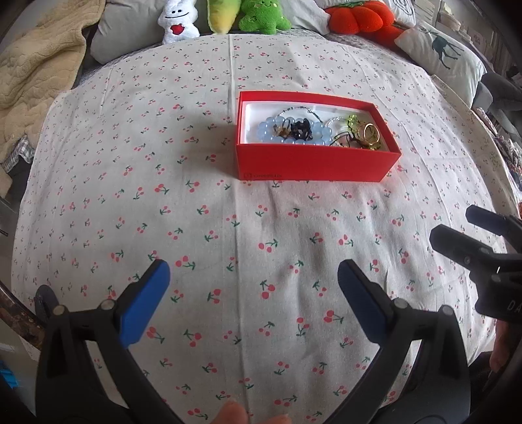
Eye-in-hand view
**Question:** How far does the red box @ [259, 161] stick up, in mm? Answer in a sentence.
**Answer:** I'd say 44 mm.

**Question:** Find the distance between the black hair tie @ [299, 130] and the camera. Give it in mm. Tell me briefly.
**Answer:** Around 195 mm.

